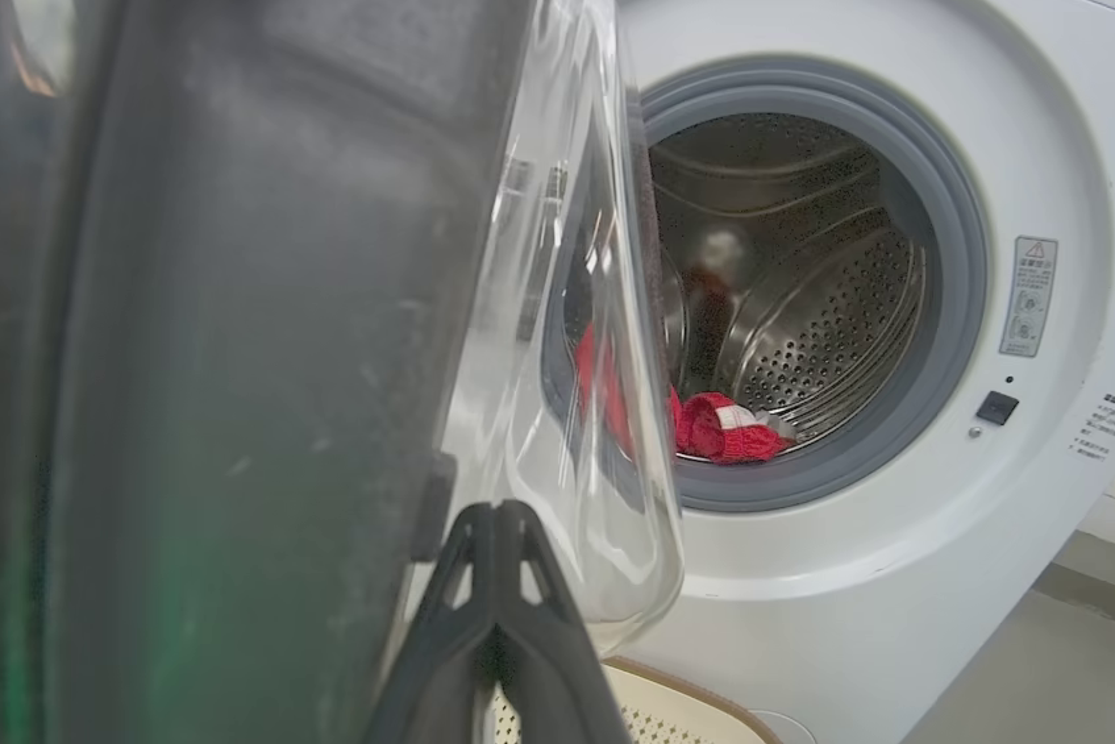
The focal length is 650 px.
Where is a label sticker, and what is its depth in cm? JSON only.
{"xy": [1034, 249], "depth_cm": 40.0}
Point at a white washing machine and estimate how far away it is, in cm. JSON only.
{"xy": [1086, 104], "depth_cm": 35.2}
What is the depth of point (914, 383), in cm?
46.1
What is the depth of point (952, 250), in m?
0.418
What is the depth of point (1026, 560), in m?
0.456
